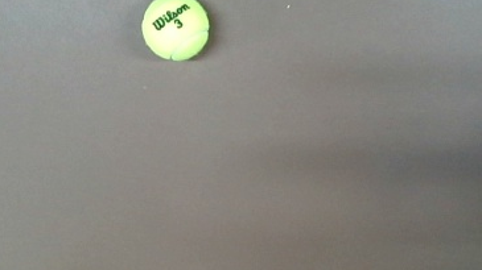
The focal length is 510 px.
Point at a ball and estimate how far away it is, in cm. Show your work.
Location: (174, 24)
Endpoints: (141, 27), (209, 27)
Apparent span = 209 - 141 = 68 px
Real span ≈ 6.8 cm
Distance = focal length * real span / apparent span = 510 * 6.8 / 68 = 51.0 cm
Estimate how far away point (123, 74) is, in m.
0.577
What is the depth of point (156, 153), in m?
0.598
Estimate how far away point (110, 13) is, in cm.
56.2
